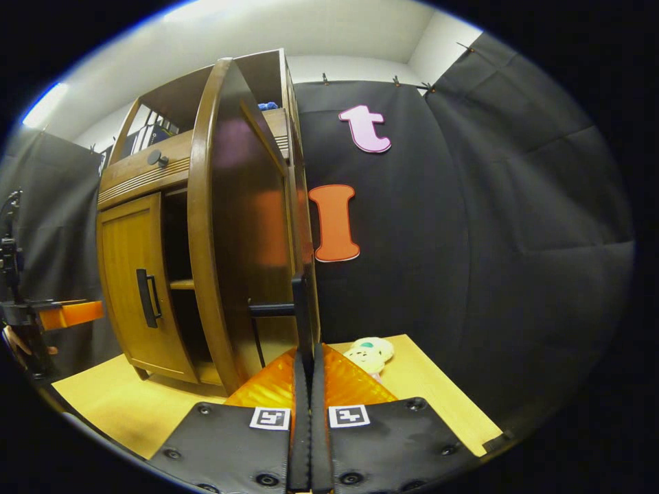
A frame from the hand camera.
What's the distance to pixel x=165, y=276 from the camera position? -> About 353 millimeters
Pick the nearer of pixel x=297, y=256 and pixel x=156, y=118. -> Pixel x=297, y=256
Where along the depth axis is pixel x=401, y=158, counting from the camera? -> About 807 millimeters
So how far away from us is pixel x=401, y=273 in this picture? -> About 812 millimeters
